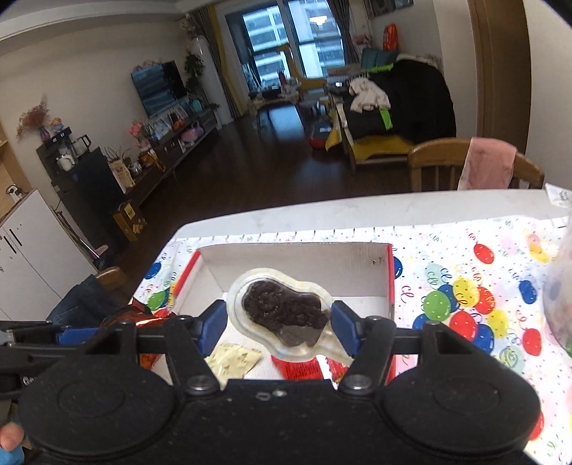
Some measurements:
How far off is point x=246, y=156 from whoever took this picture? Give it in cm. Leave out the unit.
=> 287.7
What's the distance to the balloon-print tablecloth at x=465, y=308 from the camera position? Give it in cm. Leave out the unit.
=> 30.8
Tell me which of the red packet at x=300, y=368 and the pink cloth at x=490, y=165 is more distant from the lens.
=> pink cloth
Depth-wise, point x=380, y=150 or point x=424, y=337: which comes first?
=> point x=424, y=337
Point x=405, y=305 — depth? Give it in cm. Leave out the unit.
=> 34.8
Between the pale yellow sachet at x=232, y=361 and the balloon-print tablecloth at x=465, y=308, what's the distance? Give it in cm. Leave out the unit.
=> 33.2
